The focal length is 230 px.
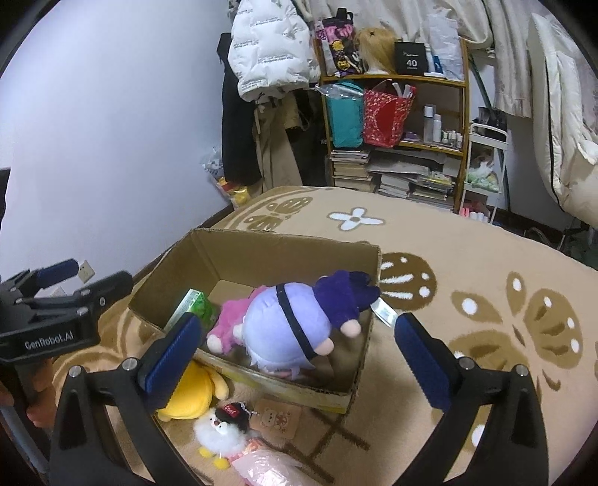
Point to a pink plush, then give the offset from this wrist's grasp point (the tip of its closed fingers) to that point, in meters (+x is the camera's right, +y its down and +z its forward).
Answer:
[228,322], offset (-0.071, 0.038, 0.087)

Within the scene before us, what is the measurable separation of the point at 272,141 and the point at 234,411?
1152 millimetres

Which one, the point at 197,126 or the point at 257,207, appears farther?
the point at 197,126

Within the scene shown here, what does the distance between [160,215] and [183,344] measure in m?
1.211

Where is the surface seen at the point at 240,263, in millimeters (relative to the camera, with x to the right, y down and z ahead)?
(-79, 21, 306)

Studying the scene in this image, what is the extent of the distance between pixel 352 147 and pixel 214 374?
3.641 feet

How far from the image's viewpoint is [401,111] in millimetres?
777

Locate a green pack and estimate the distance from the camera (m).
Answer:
[194,305], 0.263 m

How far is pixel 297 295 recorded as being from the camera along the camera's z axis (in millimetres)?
162

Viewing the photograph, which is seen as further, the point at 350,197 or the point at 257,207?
the point at 257,207

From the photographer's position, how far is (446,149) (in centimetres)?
81.8

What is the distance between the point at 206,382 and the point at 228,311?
8.7 cm

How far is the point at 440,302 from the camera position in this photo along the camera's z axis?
0.273 metres

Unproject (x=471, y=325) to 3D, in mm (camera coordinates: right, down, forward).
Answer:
(230, 103, 232)

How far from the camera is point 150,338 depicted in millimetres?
297

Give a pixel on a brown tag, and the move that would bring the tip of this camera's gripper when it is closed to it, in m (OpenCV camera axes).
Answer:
(277, 417), offset (-0.024, 0.145, 0.069)

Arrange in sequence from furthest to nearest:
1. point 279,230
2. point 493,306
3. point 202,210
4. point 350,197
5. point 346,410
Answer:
point 202,210 → point 350,197 → point 279,230 → point 493,306 → point 346,410

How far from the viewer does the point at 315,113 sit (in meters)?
1.130

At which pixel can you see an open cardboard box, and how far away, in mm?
(209, 258), 326 mm

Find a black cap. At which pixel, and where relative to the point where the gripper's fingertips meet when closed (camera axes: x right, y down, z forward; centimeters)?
[236,416], offset (-6.4, 13.3, 5.2)

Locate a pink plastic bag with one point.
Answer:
(269,467)

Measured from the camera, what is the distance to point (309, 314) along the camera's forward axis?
0.153 metres

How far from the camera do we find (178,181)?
1083 millimetres
